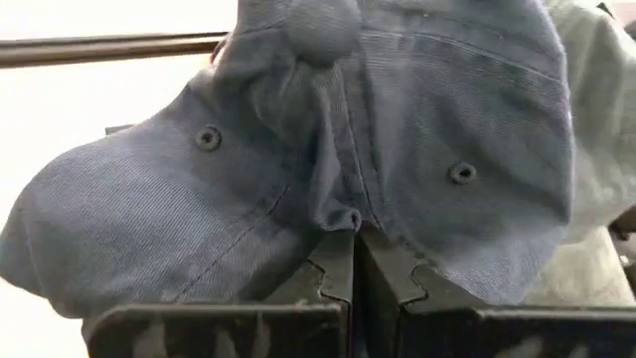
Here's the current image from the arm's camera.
How much further from the lens than the spot at pixel (138, 213) is the spot at pixel (107, 70)?
A) 254mm
B) 140mm

A) 254mm

How much further from the lens than the blue hat at (398, 170) is the spot at pixel (574, 25)?
A) 32mm
B) 68mm

B) 68mm

How much further from the lens than the spot at pixel (226, 179) is the spot at pixel (592, 63)?
A) 135mm
B) 93mm
C) 64mm

C) 64mm

How far from the spot at pixel (107, 70) is the blue hat at (398, 170)?
A) 542mm
B) 373mm

B) 373mm

Checking: how far is the spot at pixel (338, 181) from my camera right now?
A) 186mm
B) 101mm
C) 55mm

B) 101mm

Find out if the spot at pixel (144, 240) is farther than 200mm from the camera
A) Yes
B) No

B) No

Measure the spot at pixel (592, 63) to the spot at pixel (144, 240), straight line.
A) 443mm
B) 226mm

B) 226mm

